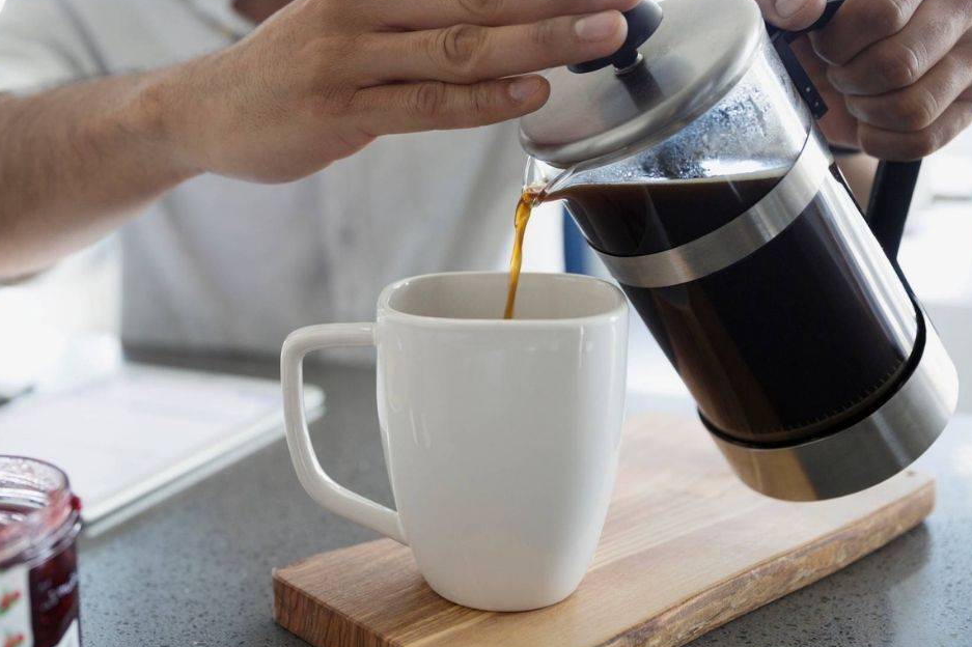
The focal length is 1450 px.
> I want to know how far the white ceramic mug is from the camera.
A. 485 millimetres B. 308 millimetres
A
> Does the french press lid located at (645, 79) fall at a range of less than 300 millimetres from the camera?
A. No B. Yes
A
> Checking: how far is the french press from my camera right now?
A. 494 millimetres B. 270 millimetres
A
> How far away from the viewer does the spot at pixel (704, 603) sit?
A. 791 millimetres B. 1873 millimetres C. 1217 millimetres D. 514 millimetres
D
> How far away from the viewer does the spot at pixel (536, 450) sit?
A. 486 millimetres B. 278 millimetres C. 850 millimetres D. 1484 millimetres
A
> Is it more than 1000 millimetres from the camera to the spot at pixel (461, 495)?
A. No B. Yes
A
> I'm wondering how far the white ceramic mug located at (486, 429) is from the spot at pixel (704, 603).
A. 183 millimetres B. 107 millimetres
B
